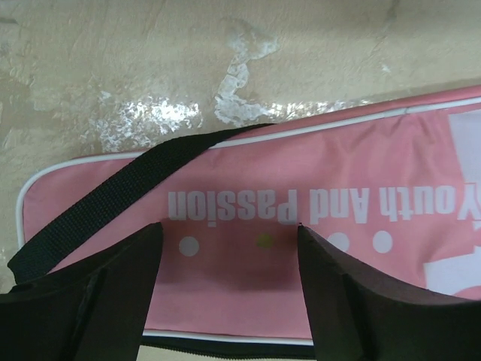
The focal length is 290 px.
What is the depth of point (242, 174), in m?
0.16
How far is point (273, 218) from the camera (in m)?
0.16
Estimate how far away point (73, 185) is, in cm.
16.4
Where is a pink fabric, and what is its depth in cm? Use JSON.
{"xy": [385, 187], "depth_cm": 16.3}
